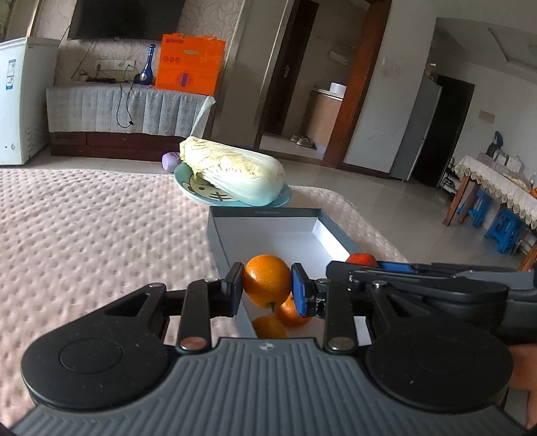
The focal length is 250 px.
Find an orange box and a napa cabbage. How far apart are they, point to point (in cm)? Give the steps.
Orange box: pixel (189, 63), depth ≈ 131.1 cm
Napa cabbage: pixel (231, 174), depth ≈ 38.3 cm
Difference across the image ≈ 95.7 cm
Depth difference = 131.1 − 38.3 = 92.8 cm
Distance = √(difference across the image² + depth difference²) = √(95.7² + 92.8²) = 133.3 cm
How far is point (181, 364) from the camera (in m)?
0.051
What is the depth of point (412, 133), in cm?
274.0
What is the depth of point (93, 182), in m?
0.349
